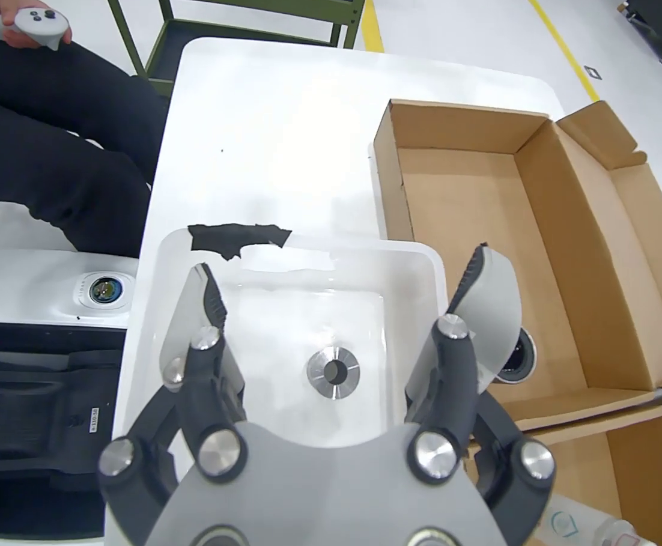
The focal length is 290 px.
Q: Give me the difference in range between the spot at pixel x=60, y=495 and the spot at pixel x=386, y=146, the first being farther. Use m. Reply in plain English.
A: Approximately 0.155 m.
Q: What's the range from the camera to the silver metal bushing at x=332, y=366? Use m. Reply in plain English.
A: Looks like 0.223 m.
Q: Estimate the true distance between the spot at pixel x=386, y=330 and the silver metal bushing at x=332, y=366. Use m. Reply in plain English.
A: approx 0.083 m
